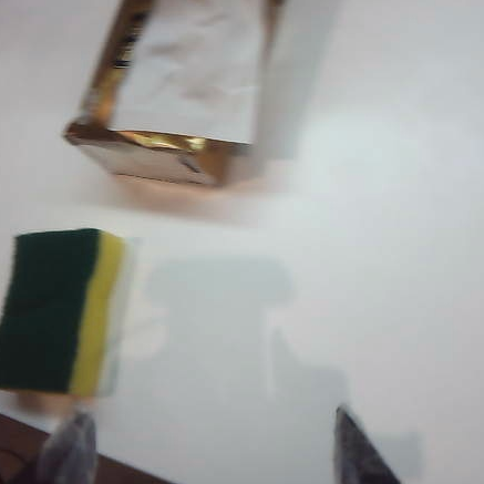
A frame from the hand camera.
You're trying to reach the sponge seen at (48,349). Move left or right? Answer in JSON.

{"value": "left"}

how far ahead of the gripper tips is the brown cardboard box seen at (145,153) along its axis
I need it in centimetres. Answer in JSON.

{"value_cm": 21.6}

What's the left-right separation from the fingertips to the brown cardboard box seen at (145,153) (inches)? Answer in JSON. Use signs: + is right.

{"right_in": -2.7}

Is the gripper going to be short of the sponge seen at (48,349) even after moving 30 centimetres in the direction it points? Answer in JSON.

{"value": false}

